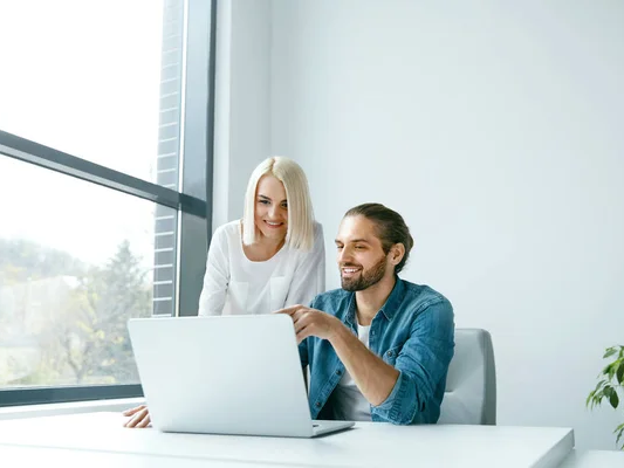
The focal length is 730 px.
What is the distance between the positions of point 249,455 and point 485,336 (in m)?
0.95

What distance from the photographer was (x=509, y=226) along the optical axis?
311 centimetres

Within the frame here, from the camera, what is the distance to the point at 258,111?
3.67m

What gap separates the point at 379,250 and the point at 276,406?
2.55 ft

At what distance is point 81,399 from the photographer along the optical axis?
2.62 meters

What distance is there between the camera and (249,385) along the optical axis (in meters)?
1.21

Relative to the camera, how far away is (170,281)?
3252 millimetres

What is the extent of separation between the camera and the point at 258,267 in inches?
95.4

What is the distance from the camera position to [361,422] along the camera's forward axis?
1.51 m

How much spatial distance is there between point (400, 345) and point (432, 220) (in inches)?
63.0

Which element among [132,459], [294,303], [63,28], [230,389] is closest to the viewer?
[132,459]

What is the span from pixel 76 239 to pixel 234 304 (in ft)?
2.36

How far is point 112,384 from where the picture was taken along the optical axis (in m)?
2.83

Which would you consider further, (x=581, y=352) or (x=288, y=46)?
(x=288, y=46)

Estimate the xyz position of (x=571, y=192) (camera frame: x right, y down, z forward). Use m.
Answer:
(1.08, -0.17, 3.02)

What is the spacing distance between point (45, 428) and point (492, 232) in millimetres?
2178

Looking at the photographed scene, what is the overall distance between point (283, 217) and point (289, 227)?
0.20 ft

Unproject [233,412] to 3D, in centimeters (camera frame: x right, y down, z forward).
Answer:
(-14, 31, 125)

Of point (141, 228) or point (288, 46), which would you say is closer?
point (141, 228)

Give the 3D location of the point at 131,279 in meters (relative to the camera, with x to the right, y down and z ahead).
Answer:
(-0.75, 0.19, 3.01)

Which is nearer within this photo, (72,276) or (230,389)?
(230,389)

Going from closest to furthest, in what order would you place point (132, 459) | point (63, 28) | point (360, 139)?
point (132, 459) < point (63, 28) < point (360, 139)

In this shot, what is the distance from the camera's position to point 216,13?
3559 mm
